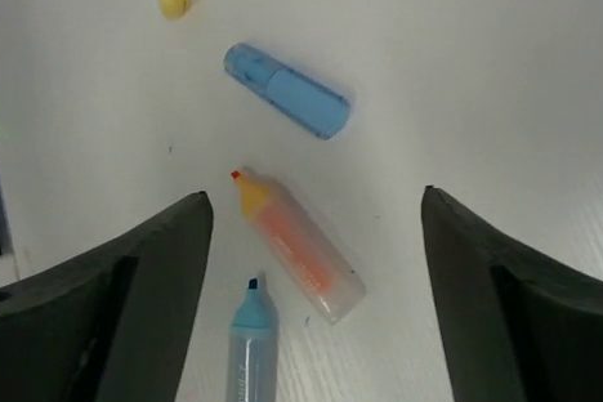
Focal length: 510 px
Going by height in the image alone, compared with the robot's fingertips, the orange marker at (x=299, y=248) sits lower.
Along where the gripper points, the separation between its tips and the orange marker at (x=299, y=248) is 5 cm.
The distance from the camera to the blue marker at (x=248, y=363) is 28 cm.
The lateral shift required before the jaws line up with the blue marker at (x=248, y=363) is 4 cm to the left.
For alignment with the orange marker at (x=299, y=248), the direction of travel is left.
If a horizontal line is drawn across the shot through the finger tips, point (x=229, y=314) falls below it.
